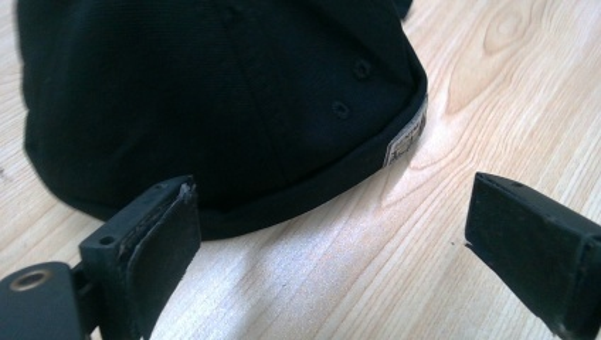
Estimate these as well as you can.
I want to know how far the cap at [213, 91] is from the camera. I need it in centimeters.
roughly 10.8 cm
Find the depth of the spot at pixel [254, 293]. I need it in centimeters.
roughly 13.9 cm
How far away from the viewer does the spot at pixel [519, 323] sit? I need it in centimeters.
roughly 12.8 cm
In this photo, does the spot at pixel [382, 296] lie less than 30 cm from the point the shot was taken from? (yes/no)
yes
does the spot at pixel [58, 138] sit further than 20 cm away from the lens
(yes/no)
no
